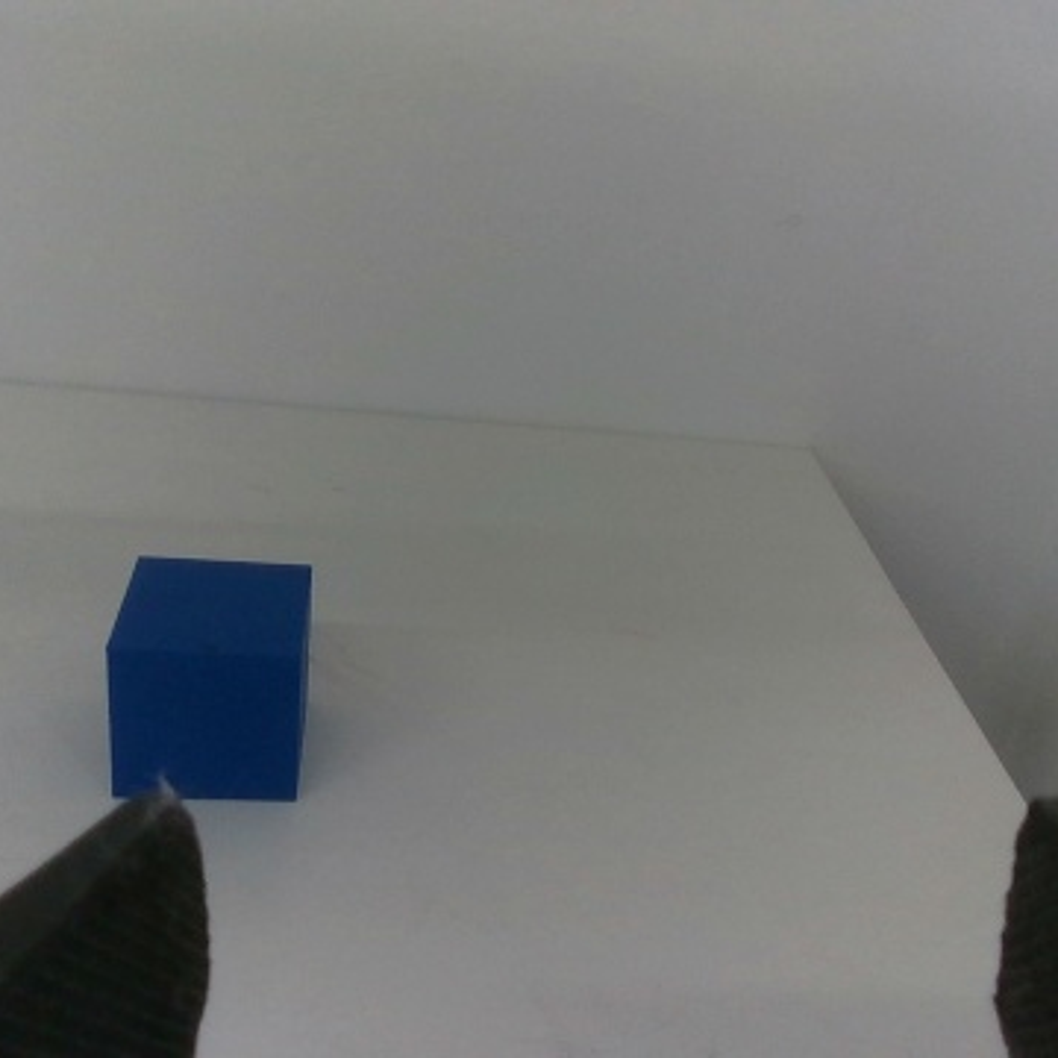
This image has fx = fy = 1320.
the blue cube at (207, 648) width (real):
5.2 cm
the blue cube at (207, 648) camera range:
36.3 cm
